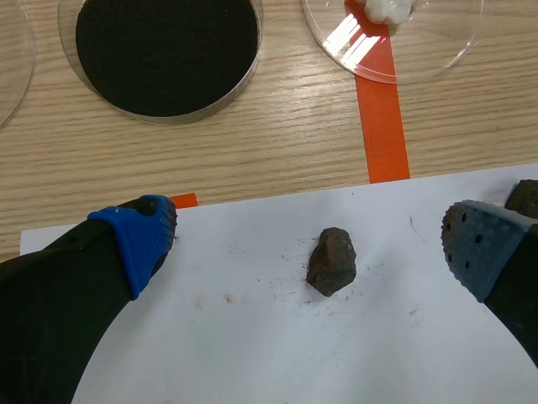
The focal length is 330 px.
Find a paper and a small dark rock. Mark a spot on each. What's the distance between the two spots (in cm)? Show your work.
Paper: at (251, 337), depth ~ 15.3 cm
Small dark rock: at (330, 262), depth ~ 13.5 cm
Gap in the image plane ~ 5.1 cm
Depth gap = 15.3 - 13.5 = 1.8 cm
Straight-line distance = sqrt(gap in the image plane**2 + depth gap**2) = sqrt(5.1**2 + 1.8**2) = 5.4 cm
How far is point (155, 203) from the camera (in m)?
0.104
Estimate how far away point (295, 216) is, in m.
0.156
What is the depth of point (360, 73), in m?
0.161
